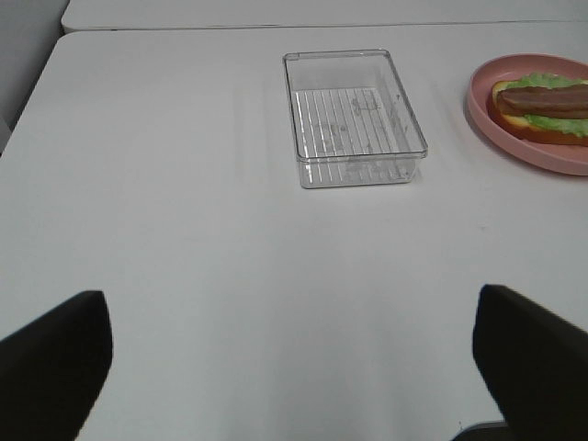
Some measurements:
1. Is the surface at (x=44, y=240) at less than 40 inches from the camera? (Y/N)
Y.
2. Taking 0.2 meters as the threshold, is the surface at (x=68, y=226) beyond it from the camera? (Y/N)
Y.
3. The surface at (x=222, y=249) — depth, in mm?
Approx. 428 millimeters.
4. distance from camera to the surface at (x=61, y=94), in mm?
Approx. 580 millimeters.
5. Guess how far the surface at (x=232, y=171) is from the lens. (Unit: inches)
Approx. 19.5 inches.
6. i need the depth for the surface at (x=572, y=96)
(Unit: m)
Approx. 0.528 meters.
